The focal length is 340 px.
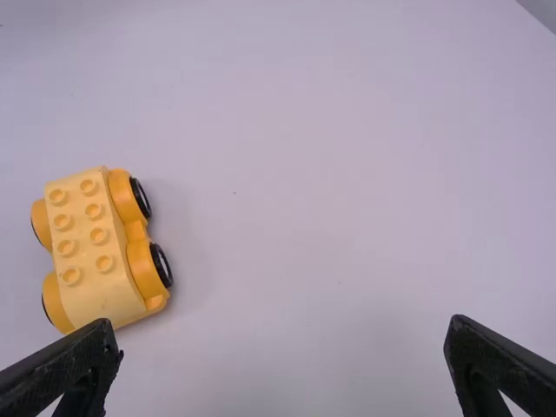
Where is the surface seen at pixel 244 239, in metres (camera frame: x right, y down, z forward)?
(-0.022, 0.017, 0.218)

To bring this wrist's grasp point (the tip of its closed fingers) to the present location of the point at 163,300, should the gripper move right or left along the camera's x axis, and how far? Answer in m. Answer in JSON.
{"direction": "left", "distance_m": 0.062}

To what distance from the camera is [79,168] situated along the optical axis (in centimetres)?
23.6

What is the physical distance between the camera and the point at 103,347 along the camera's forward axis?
0.089m

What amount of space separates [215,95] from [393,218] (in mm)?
165

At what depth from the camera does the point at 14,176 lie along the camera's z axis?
23.1cm

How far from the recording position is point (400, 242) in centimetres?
22.1

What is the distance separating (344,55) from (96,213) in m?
0.238

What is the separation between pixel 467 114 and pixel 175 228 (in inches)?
9.51

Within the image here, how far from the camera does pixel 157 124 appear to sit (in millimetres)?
255

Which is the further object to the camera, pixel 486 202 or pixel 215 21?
pixel 215 21

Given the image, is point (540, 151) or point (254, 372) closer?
point (254, 372)

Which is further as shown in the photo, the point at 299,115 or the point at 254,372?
the point at 299,115

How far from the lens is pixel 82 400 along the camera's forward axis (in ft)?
0.268

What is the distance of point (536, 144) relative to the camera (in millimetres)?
261

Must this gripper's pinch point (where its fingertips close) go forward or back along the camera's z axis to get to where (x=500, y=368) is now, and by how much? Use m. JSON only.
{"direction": "back", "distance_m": 0.023}

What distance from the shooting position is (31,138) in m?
0.246

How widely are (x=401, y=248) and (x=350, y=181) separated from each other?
0.057 metres

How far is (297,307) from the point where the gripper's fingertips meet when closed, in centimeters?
10.8

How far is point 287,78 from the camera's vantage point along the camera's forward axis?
0.281 m

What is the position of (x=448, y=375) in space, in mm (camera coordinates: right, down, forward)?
(94, 90, 187)

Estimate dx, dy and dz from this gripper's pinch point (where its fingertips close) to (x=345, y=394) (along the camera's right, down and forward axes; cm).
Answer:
(3.5, 6.3, 8.6)

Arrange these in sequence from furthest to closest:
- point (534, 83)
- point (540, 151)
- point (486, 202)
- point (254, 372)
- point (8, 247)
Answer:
1. point (534, 83)
2. point (540, 151)
3. point (486, 202)
4. point (8, 247)
5. point (254, 372)

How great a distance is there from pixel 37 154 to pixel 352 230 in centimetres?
22.7

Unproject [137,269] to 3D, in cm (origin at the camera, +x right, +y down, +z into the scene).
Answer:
(-7.2, 2.9, 17.2)

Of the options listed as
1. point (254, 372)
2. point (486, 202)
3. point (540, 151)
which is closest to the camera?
point (254, 372)

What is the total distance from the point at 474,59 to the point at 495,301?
8.56 inches
